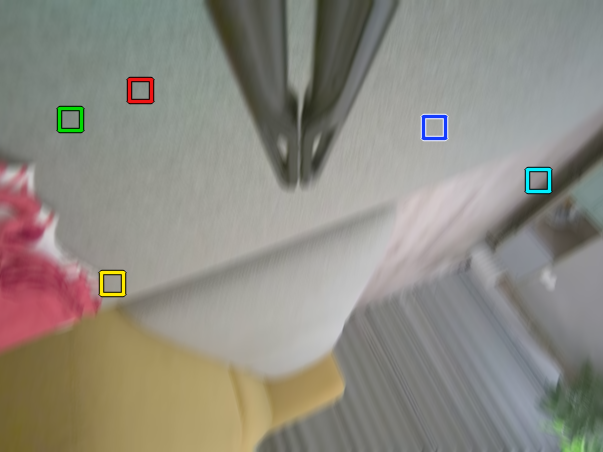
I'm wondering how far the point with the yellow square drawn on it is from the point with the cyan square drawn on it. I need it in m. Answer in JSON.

{"answer_m": 2.516}

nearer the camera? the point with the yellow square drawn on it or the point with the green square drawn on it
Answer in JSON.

{"answer": "point with the green square drawn on it"}

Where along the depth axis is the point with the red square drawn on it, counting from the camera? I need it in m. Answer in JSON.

{"answer_m": 0.154}

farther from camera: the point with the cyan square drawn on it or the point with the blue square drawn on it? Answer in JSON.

{"answer": "point with the cyan square drawn on it"}

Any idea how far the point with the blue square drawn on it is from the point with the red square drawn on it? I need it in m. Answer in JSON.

{"answer_m": 0.252}

